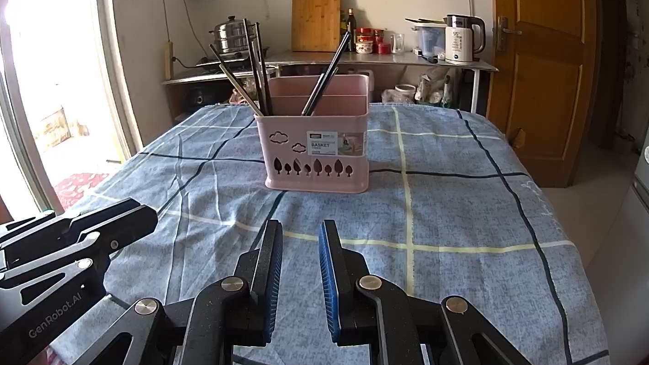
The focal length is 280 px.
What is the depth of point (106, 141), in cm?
197.1
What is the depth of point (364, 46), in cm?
147.1
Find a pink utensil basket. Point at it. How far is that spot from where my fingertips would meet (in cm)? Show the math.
Where the fingertips would meet: pixel (300, 236), depth ~ 12.9 cm
Pink utensil basket: pixel (318, 151), depth ~ 36.5 cm
Forward = object depth - fingertip depth = 36.5 - 12.9 = 23.6 cm
Right of the fingertips ~ 2.6 cm
Down from the fingertips ~ -4.5 cm
Total distance = sqrt(forward**2 + right**2 + down**2) = sqrt(23.6**2 + 2.6**2 + (-4.5)**2) = 24.2 cm
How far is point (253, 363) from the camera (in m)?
0.180
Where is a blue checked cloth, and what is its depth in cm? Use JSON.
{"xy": [451, 215], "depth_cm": 30.1}
